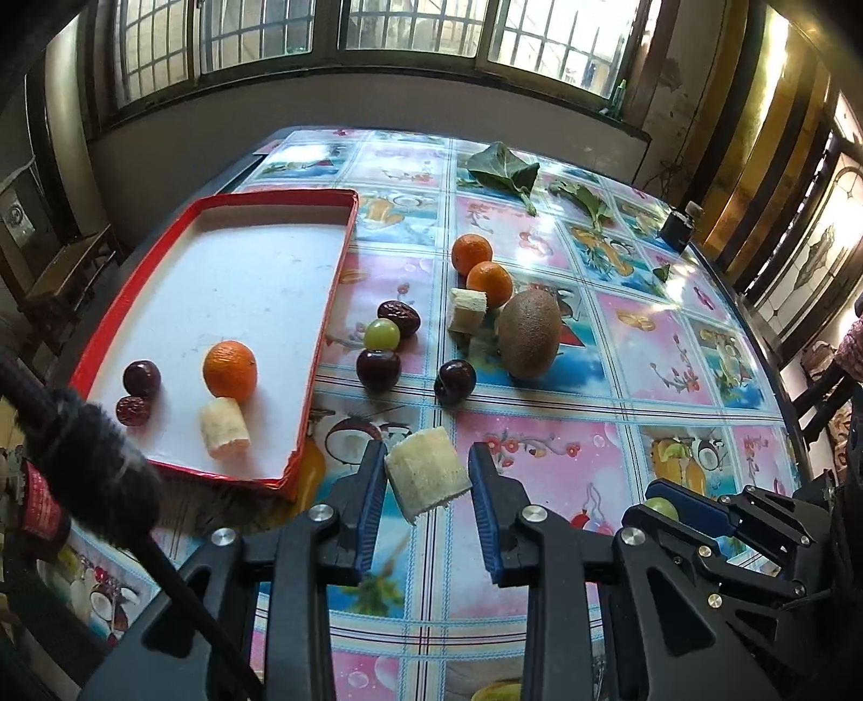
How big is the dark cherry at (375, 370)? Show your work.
True size ≈ 2.5 cm
Opposite edges: (356, 370), (400, 372)
Size in the image = √((400 − 356)² + (372 − 370)²) = 44 px
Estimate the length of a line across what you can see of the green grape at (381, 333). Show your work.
True size ≈ 2.2 cm
Opposite edges: (364, 333), (400, 334)
Size in the image = √((400 − 364)² + (334 − 333)²) = 36 px
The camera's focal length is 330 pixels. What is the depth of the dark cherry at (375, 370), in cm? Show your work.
Depth = focal length × true size / size in the image = 330 × 2.5 / 44 = 18.8 cm
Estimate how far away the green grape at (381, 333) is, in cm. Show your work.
Depth = focal length × true size / size in the image = 330 × 2.2 / 36 = 20.2 cm
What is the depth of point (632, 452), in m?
0.196
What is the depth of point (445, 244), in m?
0.300
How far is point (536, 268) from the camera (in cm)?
29.9
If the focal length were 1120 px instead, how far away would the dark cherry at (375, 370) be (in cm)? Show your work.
Depth = focal length × true size / size in the image = 1120 × 2.5 / 44 = 63.6 cm
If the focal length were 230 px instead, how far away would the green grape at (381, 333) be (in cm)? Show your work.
Depth = focal length × true size / size in the image = 230 × 2.2 / 36 = 14.1 cm
